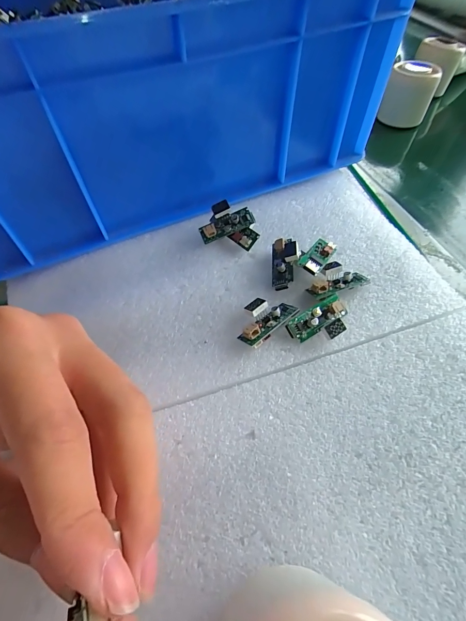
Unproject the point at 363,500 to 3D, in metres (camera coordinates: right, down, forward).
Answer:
(0.057, 0.082, 0.139)

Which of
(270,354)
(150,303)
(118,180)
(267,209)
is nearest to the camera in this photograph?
(270,354)

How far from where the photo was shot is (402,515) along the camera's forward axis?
136 millimetres

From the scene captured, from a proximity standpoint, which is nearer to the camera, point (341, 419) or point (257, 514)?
point (257, 514)

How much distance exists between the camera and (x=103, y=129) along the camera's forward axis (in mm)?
190

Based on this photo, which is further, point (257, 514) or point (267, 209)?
point (267, 209)

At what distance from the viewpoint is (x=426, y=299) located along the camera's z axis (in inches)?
7.74

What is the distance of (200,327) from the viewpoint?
0.190 m

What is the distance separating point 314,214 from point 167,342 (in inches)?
5.90

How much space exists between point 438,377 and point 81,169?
23.6cm

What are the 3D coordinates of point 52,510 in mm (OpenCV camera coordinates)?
(-45, 50, 80)

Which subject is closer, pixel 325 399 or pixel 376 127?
pixel 325 399

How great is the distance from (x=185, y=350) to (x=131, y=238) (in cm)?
10.2

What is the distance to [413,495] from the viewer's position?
0.459 ft

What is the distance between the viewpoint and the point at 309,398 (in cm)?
16.4

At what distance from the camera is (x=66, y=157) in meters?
0.182

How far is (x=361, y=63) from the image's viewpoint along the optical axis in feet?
0.711

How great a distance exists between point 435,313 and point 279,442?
122 mm

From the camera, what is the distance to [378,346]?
0.179m

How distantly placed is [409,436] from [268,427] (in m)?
0.067

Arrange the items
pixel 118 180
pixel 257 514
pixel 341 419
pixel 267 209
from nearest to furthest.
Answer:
pixel 257 514
pixel 341 419
pixel 118 180
pixel 267 209

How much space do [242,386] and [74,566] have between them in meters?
0.104

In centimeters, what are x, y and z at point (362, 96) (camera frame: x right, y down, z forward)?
(9.7, -15.9, 23.9)
